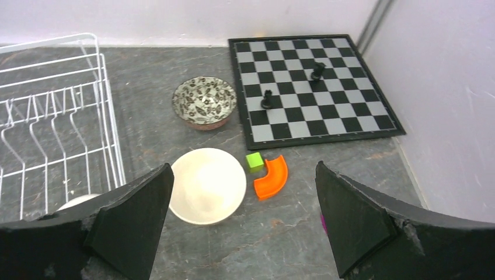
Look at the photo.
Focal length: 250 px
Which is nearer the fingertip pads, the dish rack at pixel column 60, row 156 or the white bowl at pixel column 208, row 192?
The white bowl.
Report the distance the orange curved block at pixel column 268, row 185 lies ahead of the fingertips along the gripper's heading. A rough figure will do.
About 0.13 metres.
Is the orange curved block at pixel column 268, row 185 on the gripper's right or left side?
Right.
